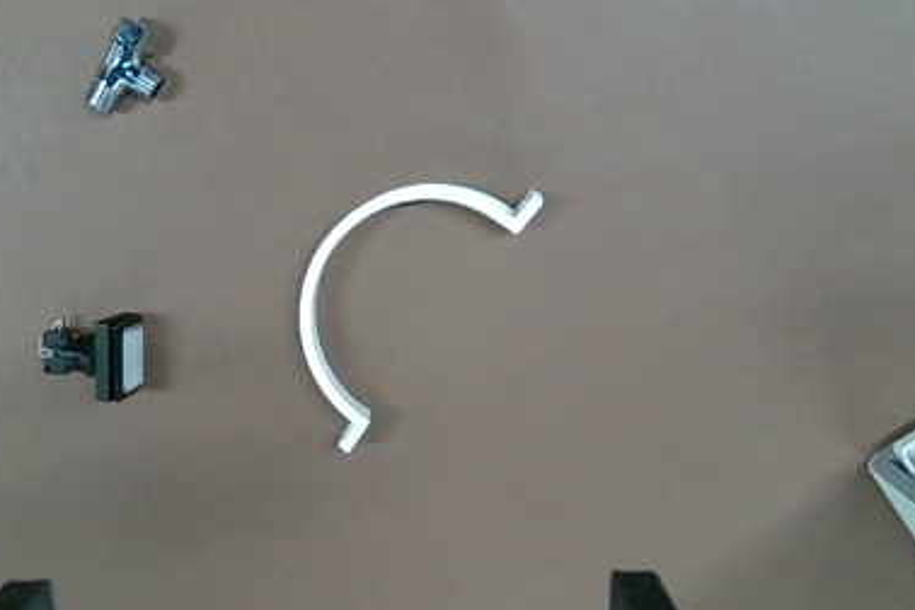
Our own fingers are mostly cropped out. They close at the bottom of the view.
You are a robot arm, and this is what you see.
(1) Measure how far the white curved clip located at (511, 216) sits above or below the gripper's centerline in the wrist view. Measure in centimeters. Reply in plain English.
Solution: According to the wrist camera, the white curved clip located at (511, 216) sits relative to the claw's center line at 4.1 centimetres up.
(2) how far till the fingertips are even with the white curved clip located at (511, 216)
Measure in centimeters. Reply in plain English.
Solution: Depth-wise, along the approach, the white curved clip located at (511, 216) lies in front of the fingers by 40.2 centimetres.
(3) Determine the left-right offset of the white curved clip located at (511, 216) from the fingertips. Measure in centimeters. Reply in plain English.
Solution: The left/right displacement of the white curved clip located at (511, 216) relative to the tool tip is 7.8 centimetres to the right.
